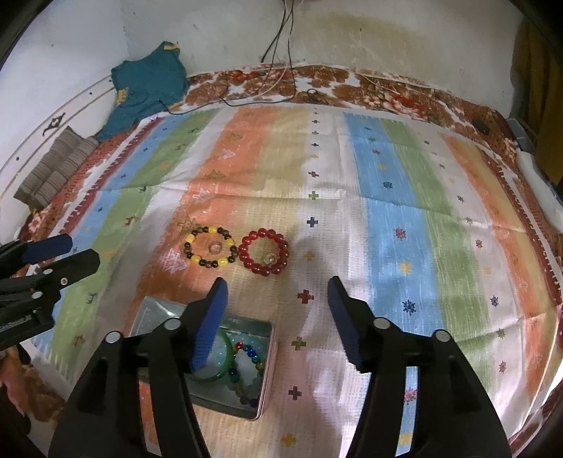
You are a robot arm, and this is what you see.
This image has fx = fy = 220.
> Which is the far one, the point at x=339, y=158 or the tin at x=268, y=366? Answer in a sentence.
The point at x=339, y=158 is more distant.
> Estimate depth: the point at x=285, y=138. I need it in m. Tell me briefly.
0.469 metres from the camera.
> How far from the camera would you say the point at x=466, y=224 is? I need it in m. Answer in a sentence.
It's roughly 0.305 metres from the lens.
